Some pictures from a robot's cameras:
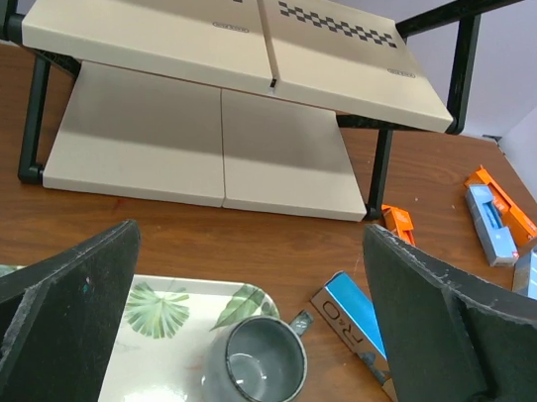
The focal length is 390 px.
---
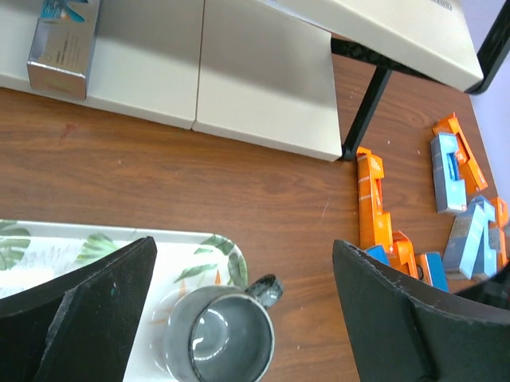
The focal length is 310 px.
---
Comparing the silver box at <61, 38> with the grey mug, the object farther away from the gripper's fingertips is the silver box.
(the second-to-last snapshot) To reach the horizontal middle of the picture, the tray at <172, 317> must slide right.
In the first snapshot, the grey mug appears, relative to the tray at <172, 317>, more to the right.
